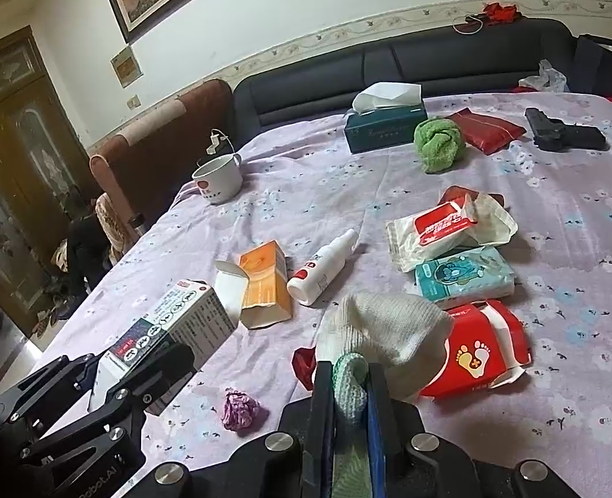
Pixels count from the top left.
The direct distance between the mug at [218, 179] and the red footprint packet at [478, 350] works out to 526mm.
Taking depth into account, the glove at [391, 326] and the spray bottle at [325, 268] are 201mm apart.
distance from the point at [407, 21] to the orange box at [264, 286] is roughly 1711mm
